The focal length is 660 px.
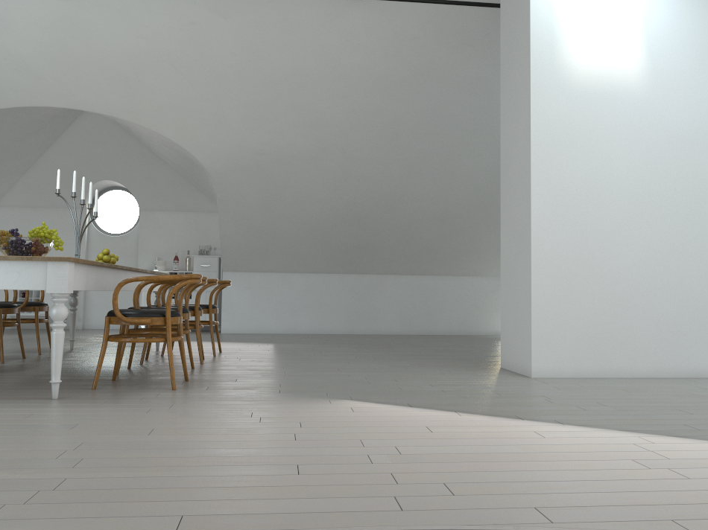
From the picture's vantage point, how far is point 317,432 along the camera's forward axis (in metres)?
2.94

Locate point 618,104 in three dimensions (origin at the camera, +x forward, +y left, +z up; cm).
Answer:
(520, -209, 127)

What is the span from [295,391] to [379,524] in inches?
95.1

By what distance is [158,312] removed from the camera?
4.19 m

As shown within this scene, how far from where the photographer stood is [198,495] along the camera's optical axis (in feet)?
6.64

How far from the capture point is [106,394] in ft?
12.8

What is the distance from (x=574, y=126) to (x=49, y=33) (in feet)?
17.1

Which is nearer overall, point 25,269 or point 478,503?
point 478,503

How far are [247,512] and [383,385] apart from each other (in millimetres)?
2638

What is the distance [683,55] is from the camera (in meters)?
5.28

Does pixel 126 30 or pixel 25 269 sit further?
pixel 126 30

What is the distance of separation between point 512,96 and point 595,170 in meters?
0.95

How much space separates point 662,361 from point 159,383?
3765 millimetres

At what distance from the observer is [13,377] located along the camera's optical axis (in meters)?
4.63

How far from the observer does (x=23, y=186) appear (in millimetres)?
9929

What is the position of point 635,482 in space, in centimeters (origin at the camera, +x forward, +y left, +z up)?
(223, -94, -73)

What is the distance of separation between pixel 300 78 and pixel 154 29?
1.59 meters

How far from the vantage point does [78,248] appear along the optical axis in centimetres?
540

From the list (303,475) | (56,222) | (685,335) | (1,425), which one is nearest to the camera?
(303,475)

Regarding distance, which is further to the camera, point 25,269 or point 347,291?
point 347,291

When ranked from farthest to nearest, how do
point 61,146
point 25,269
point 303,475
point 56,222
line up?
point 56,222 → point 61,146 → point 25,269 → point 303,475

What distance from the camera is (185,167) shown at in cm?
910

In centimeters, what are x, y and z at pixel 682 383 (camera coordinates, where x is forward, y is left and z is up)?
(481, -238, -86)
